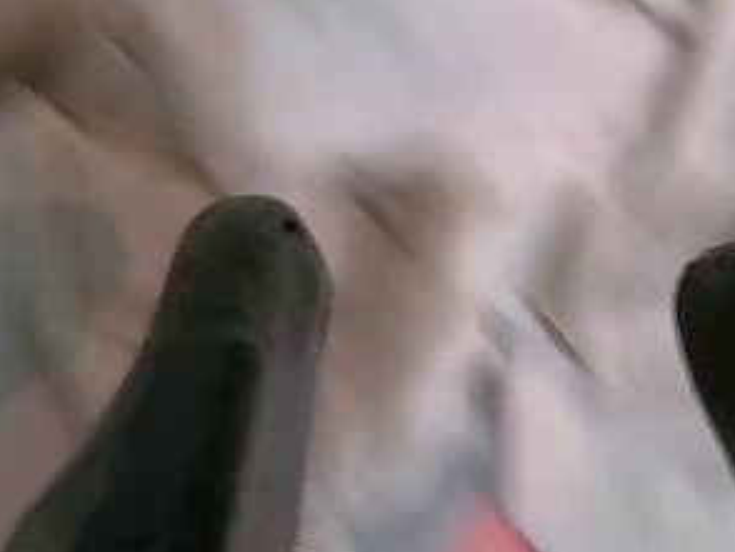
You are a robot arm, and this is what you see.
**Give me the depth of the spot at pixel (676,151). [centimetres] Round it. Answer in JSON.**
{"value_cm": 18}

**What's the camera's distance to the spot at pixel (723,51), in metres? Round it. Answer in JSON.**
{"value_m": 0.19}

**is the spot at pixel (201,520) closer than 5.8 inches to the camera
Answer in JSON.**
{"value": true}

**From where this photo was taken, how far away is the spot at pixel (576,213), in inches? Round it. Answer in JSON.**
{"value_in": 7}

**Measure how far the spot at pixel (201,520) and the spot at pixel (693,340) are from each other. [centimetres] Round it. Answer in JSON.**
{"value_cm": 6}

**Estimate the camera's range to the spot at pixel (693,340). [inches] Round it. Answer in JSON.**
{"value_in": 4}

